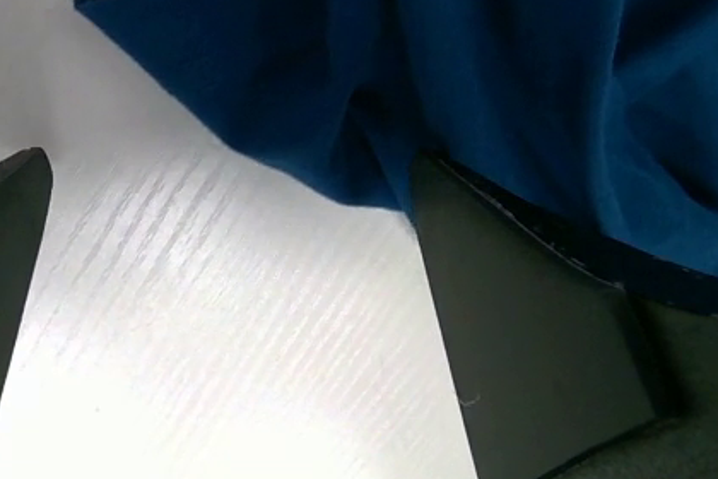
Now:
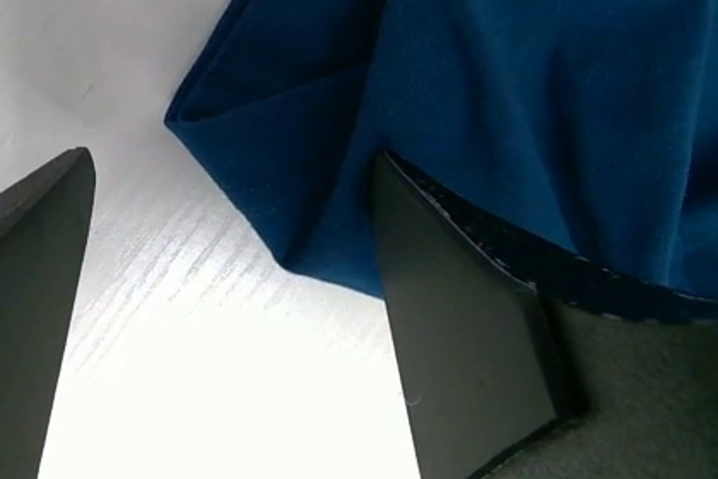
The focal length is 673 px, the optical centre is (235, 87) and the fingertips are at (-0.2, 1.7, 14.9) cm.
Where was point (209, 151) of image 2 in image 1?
[128, 30]
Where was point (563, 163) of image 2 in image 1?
[496, 21]
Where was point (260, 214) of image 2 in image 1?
[195, 94]
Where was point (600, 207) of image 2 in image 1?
[538, 59]
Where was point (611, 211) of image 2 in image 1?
[548, 61]
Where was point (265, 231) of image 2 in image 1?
[203, 113]
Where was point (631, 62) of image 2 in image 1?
out of view
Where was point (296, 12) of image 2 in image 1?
out of view
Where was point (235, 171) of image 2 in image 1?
[160, 49]
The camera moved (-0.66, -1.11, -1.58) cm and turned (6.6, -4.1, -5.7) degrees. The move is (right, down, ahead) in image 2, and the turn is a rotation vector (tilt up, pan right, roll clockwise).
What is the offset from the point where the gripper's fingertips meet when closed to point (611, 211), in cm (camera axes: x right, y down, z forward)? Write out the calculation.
In image 1: (548, 61)
Lens distortion: small
Without the rotation = (548, 61) rotated by (-6.6, 4.1, 5.7) degrees = (608, 174)
Parallax in y = 174 - 211 = -37 px
Pixels from centre = 174 - 87 = 87 px
Depth = (focal length × move down - pixels from centre × move ahead) / parallax = (673 × (-1.11) - 87 × (-1.58)) / (-37) = (-747.03 - (-137.46)) / (-37) = -609.57 / (-37) = 16.5 cm
Right of the camera = (x - centre x) × depth / focal length = (611 - 235) × 16.5 / 673 = 9.2 cm
Down from the camera = (y - centre y) × depth / focal length = (211 - 87) × 16.5 / 673 = 3.0 cm
From the fingertips = (right, down, depth) - fingertips = (9.2, 3.0, 16.5) - (-0.2, 1.7, 14.9) = (9.4, 1.3, 1.6) cm
Would closing now pinch that exact spot? no
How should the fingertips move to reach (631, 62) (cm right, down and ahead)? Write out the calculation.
In image 1: out of view, so can't triangulate
Estimated depth ≈ 15.8 cm
Right of the camera = (x - centre x) × depth / focal length = (631 - 235) × 15.8 / 673 = 9.3 cm
Down from the camera = (y - centre y) × depth / focal length = (62 - 87) × 15.8 / 673 = -0.6 cm
From the fingertips = (right, down, depth) - fingertips = (9.3, -0.6, 15.8) - (-0.2, 1.7, 14.9) = (9.5, -2.3, 0.9) cm
Would closing now pinch that exact spot? no
